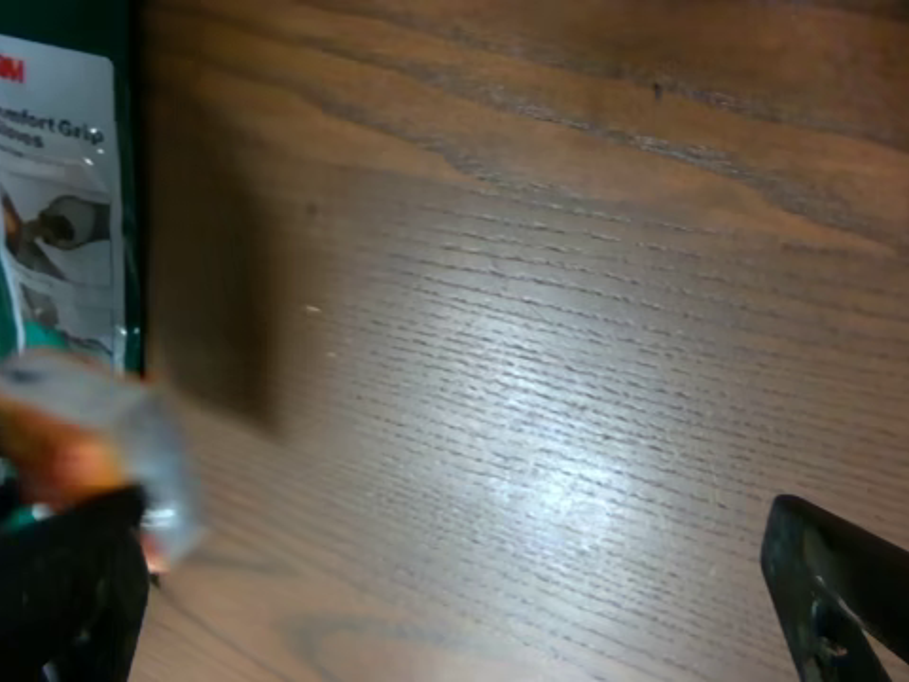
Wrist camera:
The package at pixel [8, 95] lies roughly two hundred thirty-six millimetres from the fingertips.
